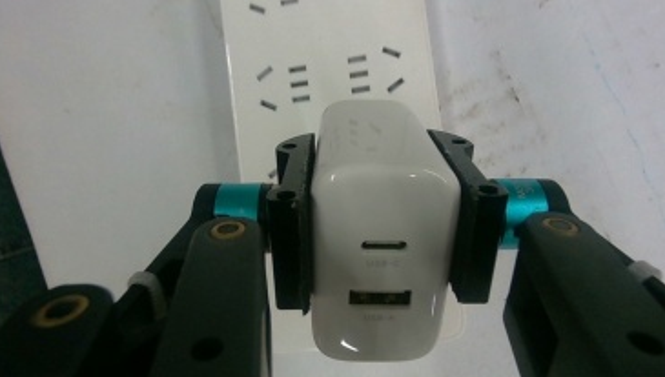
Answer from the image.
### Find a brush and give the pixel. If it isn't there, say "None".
None

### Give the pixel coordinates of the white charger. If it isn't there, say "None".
(383,243)

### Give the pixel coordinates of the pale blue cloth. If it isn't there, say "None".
None

